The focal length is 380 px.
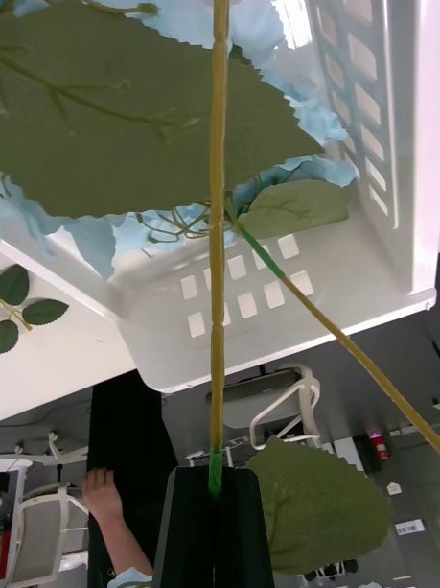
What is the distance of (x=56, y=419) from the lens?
2.826 m

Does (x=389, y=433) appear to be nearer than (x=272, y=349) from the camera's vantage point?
No

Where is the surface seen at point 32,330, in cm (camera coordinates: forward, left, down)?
(43.2, 21.8, 4.2)

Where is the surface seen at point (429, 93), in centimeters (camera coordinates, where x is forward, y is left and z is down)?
(14.2, -8.0, -7.7)

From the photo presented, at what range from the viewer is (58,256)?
30.9cm

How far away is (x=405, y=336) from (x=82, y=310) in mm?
2298

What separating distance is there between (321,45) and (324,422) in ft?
11.464

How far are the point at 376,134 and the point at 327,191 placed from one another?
2.77 inches

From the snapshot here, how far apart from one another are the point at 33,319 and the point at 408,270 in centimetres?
35.8

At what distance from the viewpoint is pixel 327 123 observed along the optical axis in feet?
0.788

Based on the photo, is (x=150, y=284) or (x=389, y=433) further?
(x=389, y=433)

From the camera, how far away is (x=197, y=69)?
0.500ft

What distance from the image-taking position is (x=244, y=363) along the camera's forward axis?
31.2 cm

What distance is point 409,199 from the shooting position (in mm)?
198

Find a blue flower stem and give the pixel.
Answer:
(219, 272)

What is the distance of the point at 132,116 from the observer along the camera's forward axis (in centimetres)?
16.2

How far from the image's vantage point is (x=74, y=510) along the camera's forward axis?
2.957 metres

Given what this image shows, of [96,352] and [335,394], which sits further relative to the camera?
[335,394]
